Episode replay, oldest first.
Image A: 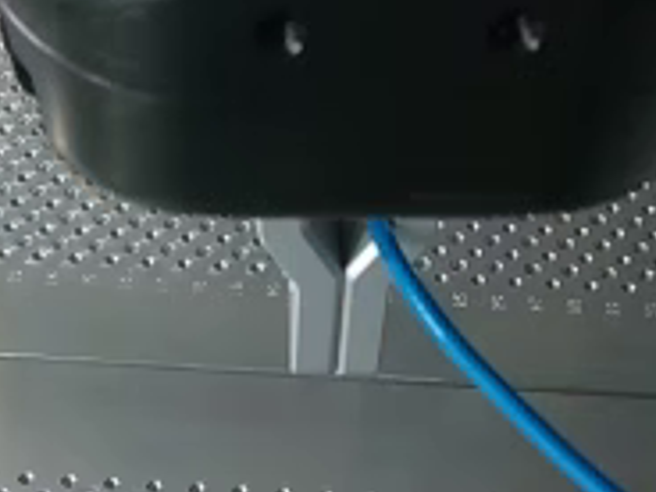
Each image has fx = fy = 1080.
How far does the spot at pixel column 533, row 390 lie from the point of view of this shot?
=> 0.544 m
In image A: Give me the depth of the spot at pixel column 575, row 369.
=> 0.555 m
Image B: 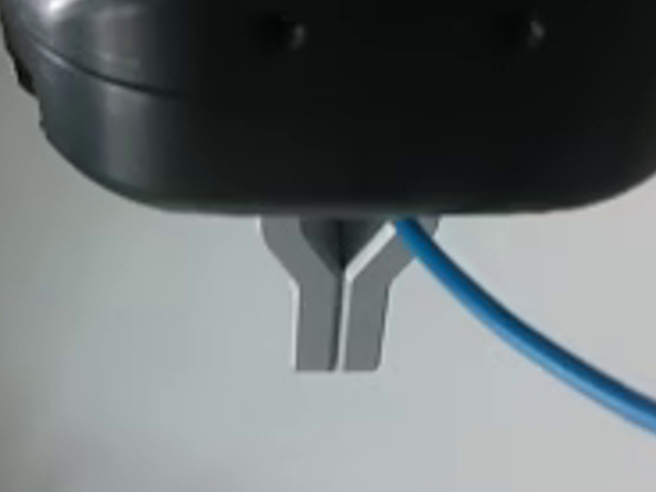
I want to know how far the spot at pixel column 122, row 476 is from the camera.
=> 1.249 m
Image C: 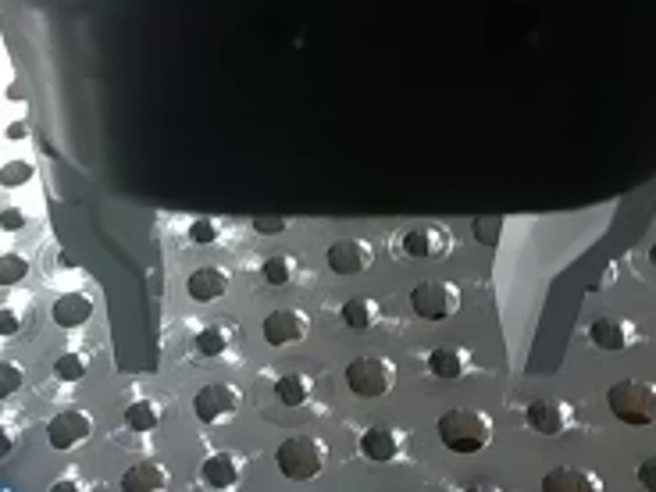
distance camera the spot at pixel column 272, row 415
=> 0.192 m
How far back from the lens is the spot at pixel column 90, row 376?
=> 0.204 m
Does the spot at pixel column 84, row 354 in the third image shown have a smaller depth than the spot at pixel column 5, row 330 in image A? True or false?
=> true
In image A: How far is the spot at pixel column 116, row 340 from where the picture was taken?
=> 0.546 m
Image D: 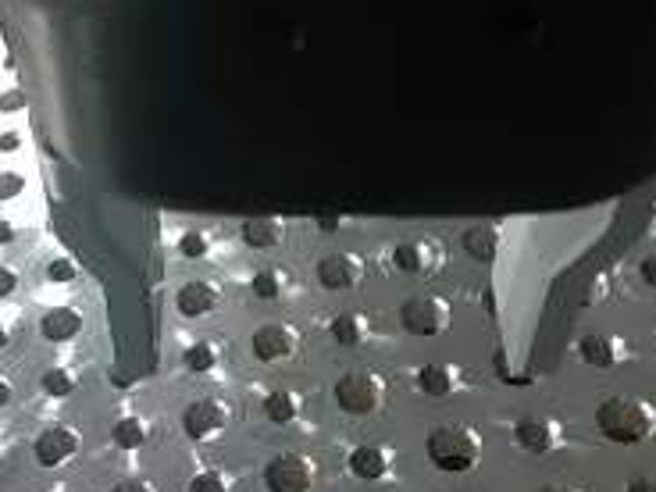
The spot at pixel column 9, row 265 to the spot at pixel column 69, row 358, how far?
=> 0.030 m
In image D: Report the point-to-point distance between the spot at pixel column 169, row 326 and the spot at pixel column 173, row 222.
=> 0.026 m
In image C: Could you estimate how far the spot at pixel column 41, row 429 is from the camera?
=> 0.197 m
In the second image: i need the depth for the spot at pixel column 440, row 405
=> 1.081 m
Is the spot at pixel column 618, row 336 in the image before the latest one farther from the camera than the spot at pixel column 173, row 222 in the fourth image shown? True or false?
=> false
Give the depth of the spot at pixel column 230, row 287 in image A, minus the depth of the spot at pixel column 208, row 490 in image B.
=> -0.610 m
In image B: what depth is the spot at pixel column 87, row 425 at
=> 1.296 m
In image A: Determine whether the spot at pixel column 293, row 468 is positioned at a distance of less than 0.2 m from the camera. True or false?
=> false
